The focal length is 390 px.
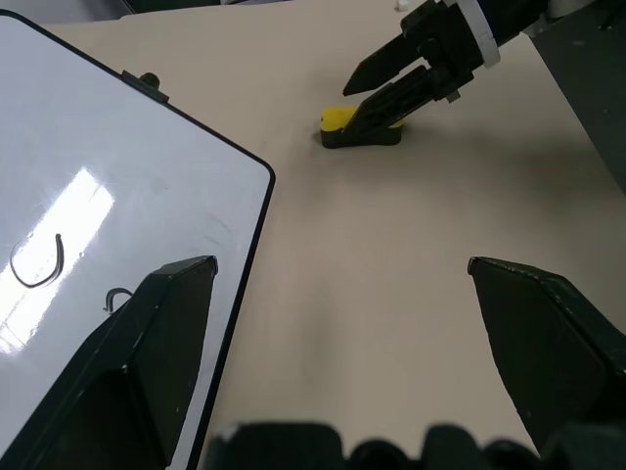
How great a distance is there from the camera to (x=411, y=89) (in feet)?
0.906

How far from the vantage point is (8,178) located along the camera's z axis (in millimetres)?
179

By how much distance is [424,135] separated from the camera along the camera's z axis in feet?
1.047

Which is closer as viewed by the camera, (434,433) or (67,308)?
(434,433)

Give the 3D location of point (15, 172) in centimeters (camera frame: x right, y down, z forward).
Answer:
(-14.2, -3.0, 18.1)

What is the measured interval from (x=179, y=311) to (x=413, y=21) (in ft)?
0.894

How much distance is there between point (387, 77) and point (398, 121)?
3.8 cm

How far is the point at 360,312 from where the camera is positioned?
0.736 feet

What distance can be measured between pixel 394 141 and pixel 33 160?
24.3 centimetres

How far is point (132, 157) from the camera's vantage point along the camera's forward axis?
22.2 centimetres

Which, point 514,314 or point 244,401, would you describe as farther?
point 244,401

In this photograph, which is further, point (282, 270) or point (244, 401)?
point (282, 270)

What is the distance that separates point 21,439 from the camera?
0.170 ft

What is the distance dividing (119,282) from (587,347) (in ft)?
0.605

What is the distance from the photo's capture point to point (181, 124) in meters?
0.256

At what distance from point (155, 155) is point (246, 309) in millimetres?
108

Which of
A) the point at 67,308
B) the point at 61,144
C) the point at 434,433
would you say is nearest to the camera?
the point at 434,433

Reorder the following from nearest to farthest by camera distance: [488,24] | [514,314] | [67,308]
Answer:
[514,314], [67,308], [488,24]

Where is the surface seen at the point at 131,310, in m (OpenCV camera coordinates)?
(-0.032, 0.013, 0.067)

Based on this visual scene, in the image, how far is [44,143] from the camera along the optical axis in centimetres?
19.6

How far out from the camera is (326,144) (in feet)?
1.052

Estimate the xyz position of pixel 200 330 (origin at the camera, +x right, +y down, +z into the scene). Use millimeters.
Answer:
(-27, 22, 91)

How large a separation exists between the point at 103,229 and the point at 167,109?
10.4cm
